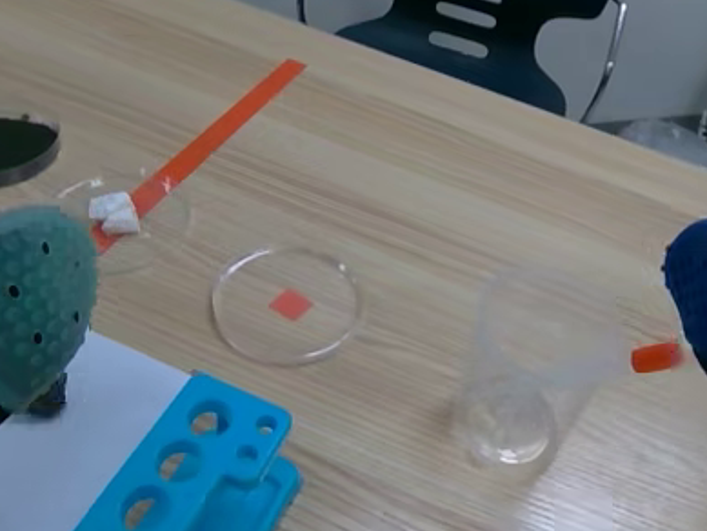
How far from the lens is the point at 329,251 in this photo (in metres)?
0.49

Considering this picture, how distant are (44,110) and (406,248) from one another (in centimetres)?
29.2

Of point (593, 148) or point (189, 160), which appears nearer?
point (189, 160)

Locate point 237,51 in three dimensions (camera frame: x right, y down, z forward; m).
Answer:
(-0.102, -0.190, 0.641)

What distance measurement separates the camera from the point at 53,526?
1.160 ft

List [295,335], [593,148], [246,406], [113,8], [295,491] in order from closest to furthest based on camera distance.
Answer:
1. [246,406]
2. [295,491]
3. [295,335]
4. [593,148]
5. [113,8]

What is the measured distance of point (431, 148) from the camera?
1.892 ft

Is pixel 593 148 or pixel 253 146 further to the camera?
pixel 593 148

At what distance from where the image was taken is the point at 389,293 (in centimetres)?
46.9

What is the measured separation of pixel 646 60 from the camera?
1.72 metres

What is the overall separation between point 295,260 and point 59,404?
16.2 centimetres

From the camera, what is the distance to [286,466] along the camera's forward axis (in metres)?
0.37

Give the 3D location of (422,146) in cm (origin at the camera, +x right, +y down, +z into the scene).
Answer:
(5.7, -9.8, 57.8)

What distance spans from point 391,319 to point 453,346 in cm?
4.3

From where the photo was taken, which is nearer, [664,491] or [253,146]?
[664,491]

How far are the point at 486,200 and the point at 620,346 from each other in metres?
0.23

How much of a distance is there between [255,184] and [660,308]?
30.4 cm

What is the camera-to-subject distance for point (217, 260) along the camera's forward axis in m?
0.47

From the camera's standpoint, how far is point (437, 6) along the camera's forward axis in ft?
4.00

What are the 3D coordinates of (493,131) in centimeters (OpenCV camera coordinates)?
(12.1, -11.6, 60.3)

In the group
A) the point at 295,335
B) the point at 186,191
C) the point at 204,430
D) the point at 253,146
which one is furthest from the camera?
the point at 253,146

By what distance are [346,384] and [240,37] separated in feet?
1.24

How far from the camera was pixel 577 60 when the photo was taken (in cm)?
165.6
